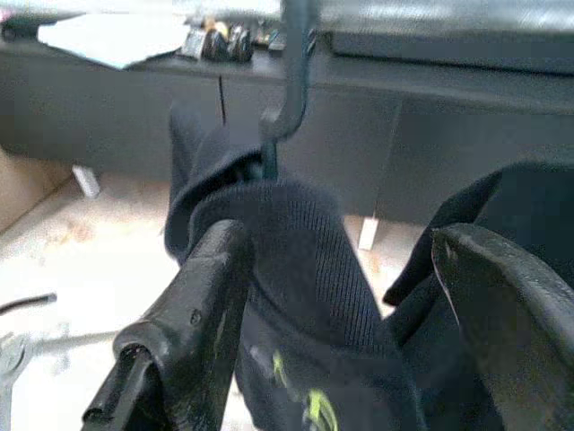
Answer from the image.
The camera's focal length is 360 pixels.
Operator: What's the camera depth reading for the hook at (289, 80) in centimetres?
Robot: The depth is 10.3 cm.
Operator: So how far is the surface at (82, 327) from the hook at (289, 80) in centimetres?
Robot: About 103.6 cm, straight-line.
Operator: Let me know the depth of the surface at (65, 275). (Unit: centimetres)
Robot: About 105.4 cm from the camera.
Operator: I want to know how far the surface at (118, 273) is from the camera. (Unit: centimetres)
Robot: About 105.8 cm from the camera.
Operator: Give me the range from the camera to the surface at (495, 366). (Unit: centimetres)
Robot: I'd estimate 7.6 cm.
